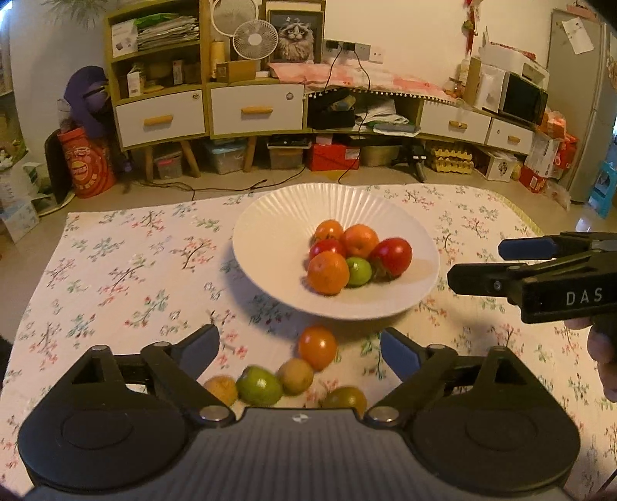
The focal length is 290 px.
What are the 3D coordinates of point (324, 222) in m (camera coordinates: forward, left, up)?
(0.310, -0.027, 0.045)

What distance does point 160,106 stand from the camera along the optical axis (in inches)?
34.62

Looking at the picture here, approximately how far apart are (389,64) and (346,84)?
44.0 cm

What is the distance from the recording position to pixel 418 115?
1.09 m

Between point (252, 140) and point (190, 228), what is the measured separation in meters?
0.89

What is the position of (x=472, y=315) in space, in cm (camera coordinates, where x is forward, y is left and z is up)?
(25.9, -18.0, -5.3)

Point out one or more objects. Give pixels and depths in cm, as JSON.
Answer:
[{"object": "green fruit", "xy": [359, 272], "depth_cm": 25.8}, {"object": "tablecloth", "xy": [116, 270], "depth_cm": 28.6}, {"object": "white ribbed plate", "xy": [270, 231], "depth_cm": 30.6}, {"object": "brown kiwi", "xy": [296, 377], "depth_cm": 19.7}, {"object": "orange tomato", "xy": [317, 347], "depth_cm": 21.4}]

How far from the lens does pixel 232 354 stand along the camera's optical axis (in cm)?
22.8

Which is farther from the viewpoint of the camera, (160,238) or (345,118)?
(345,118)

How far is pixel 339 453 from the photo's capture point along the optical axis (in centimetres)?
4.8

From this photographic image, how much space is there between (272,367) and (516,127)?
70.92 inches

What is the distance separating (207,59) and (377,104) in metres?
0.74

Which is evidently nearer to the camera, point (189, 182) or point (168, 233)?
point (168, 233)

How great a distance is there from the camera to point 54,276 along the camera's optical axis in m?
0.27

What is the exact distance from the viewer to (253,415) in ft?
0.20

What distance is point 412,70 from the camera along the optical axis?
3.821 ft

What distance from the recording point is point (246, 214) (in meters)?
0.30

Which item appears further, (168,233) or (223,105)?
(223,105)
